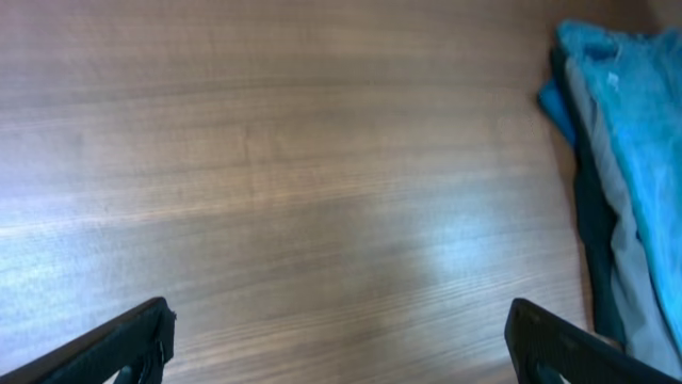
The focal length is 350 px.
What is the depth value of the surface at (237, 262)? Roughly 14.3 in
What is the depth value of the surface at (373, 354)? Roughly 15.1 in
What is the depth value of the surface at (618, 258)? Roughly 19.4 in
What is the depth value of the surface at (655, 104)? Roughly 23.5 in
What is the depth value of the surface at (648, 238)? Roughly 19.0 in
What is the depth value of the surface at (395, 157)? Roughly 18.1 in
